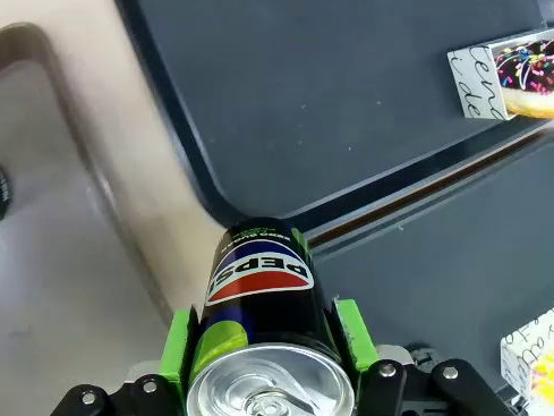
Of pixel (141,168) and pixel (363,286), is the latter farther from the camera? Yes or no?
Answer:
yes
Of pixel (453,311) and pixel (131,145), is the latter farther from the camera? Yes or no?
Answer:
no
Now find how far pixel (392,121) is from pixel (275,22).
Answer:
107 millimeters
How far back from the lens is pixel (392,121)?
Answer:
282 millimeters
please estimate depth for pixel (443,150)
Answer:
292 millimeters
Compute the norm of the vector from pixel (443,150) to pixel (131,145).
Answer:
225 millimeters
Judging from the image, how far is pixel (453,311) from pixel (363,286)?
Answer:
95 millimeters
